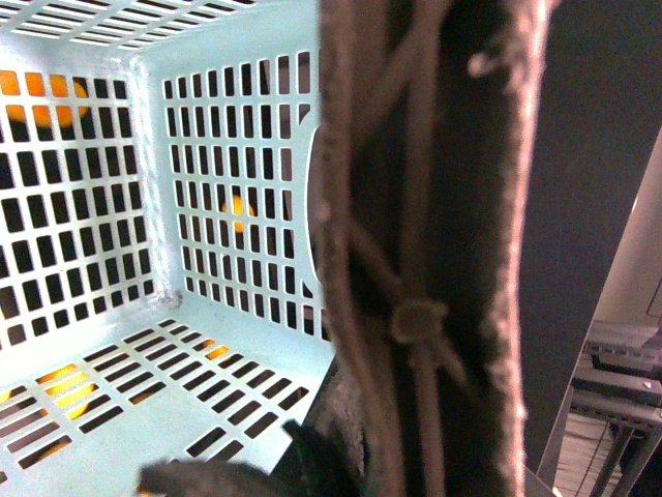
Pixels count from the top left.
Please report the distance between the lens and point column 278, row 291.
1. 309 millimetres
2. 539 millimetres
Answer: 1.
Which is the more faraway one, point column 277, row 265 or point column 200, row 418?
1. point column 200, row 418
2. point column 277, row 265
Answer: 2.
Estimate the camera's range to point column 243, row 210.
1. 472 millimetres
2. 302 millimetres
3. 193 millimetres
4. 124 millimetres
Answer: 2.
